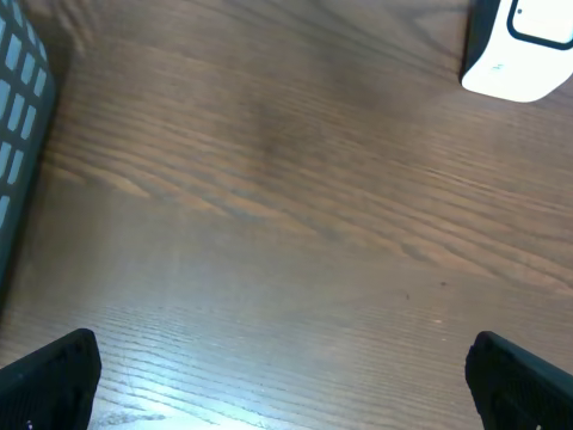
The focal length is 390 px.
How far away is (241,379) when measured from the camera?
345mm

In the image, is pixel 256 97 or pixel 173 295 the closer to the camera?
pixel 173 295

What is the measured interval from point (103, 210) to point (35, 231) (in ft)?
0.20

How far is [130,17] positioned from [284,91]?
16.5 centimetres

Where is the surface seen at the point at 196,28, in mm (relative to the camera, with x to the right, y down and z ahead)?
(-89, -184, 379)

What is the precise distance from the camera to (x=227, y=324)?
1.144 ft

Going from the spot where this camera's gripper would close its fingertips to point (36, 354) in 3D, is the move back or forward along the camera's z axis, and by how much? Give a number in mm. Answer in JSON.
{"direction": "back", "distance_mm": 17}

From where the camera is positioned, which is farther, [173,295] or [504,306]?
[504,306]

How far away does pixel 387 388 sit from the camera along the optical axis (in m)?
0.36

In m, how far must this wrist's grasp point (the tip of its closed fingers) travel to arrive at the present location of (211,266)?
0.27

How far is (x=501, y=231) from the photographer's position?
15.40 inches

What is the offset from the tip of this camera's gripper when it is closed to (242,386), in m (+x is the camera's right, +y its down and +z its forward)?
(-0.037, 0.119, 0.249)

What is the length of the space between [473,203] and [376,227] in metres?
0.10

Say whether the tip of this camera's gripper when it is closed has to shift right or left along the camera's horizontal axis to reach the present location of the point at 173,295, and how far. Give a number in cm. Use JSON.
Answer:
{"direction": "left", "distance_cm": 9.9}

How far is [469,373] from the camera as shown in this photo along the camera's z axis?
97 millimetres

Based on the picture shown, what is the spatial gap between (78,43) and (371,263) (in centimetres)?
34.9

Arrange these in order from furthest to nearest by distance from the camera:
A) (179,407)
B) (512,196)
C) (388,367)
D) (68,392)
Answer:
(512,196)
(388,367)
(179,407)
(68,392)

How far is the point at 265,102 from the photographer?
37.8 cm

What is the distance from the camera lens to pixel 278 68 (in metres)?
0.38

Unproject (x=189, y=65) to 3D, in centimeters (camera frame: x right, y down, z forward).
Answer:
(-9.4, -14.5, 37.3)

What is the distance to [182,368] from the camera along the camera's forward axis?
34.0 centimetres

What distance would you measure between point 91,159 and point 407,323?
0.33 metres

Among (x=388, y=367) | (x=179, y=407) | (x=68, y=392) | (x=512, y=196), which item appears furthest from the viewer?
(x=512, y=196)

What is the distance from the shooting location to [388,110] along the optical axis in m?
0.39

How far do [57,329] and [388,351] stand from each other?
297mm

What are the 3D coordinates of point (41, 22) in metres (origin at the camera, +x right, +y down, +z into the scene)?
(-0.233, -0.183, 0.361)

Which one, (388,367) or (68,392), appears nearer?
(68,392)
